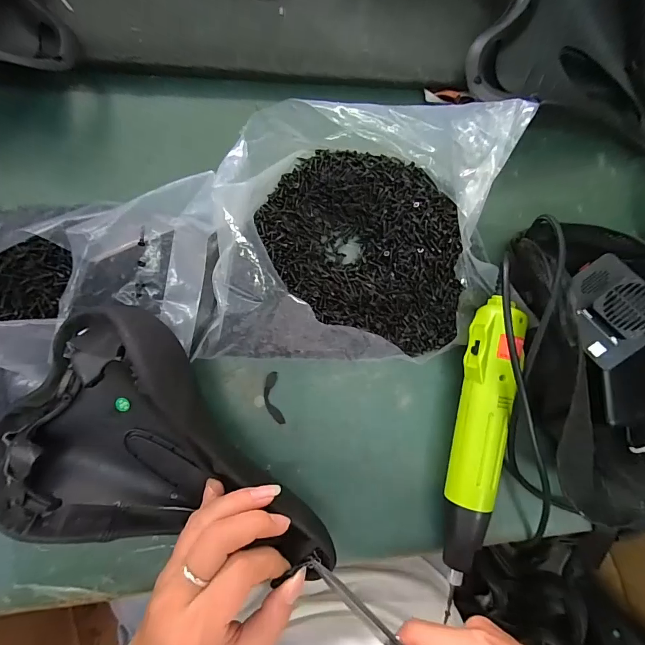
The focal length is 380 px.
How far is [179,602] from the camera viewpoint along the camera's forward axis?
22.4 cm

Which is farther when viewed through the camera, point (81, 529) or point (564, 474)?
point (564, 474)

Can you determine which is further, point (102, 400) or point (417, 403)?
point (417, 403)

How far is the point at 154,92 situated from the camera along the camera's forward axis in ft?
1.133

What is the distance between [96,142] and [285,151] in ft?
0.555

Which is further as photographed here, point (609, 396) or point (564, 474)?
point (609, 396)

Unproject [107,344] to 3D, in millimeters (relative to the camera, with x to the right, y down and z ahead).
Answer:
(-139, 14, 244)

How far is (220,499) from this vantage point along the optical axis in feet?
0.856

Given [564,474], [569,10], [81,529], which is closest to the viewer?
[81,529]

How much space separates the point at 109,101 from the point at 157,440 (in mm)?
304

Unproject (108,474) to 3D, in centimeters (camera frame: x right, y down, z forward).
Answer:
(-15.8, 11.2, 27.8)

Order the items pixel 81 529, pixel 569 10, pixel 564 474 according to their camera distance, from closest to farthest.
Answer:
pixel 81 529 → pixel 564 474 → pixel 569 10

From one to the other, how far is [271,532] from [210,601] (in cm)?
5.0

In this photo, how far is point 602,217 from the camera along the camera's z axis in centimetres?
38.9

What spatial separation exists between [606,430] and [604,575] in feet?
2.103

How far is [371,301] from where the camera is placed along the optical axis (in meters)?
0.329

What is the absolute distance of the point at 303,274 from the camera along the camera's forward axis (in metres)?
0.326

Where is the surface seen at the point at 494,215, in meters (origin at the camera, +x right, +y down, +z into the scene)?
(0.173, -0.108, 0.380)

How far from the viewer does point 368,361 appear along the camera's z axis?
0.338 m

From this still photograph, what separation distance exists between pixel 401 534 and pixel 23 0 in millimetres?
541

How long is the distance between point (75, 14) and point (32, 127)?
99 millimetres

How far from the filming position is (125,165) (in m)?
0.332

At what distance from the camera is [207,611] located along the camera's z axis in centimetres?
22.1
